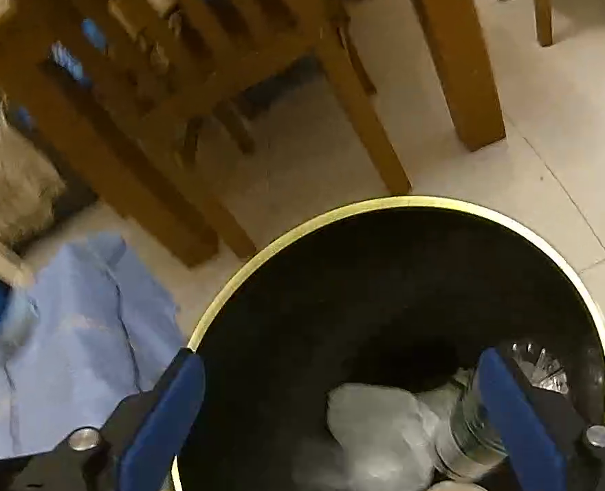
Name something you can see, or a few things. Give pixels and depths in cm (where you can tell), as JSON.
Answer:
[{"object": "pale crumpled bag", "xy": [377, 443], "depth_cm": 34.7}, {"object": "clear plastic cup", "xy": [471, 440]}]

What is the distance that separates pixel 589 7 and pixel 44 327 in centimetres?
149.2

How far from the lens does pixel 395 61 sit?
1180 millimetres

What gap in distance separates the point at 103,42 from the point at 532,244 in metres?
0.703

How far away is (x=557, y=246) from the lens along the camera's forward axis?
0.622m

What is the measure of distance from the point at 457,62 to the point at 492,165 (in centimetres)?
23.0

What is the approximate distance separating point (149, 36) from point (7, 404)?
53.3 centimetres

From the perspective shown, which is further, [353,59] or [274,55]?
[353,59]

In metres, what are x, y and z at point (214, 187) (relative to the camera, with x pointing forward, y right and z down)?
(1.223, -0.261, -0.169)

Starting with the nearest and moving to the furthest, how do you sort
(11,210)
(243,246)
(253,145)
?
(243,246), (253,145), (11,210)

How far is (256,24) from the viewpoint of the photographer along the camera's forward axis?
577 mm

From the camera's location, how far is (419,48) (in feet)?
3.839

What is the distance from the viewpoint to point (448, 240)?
24.9 centimetres

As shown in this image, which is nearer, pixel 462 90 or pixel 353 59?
pixel 462 90

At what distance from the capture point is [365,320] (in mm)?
326

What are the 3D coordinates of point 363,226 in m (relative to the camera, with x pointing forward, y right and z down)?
(0.268, 0.039, -0.012)

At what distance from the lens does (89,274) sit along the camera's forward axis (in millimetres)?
363

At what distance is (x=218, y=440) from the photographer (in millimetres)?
257
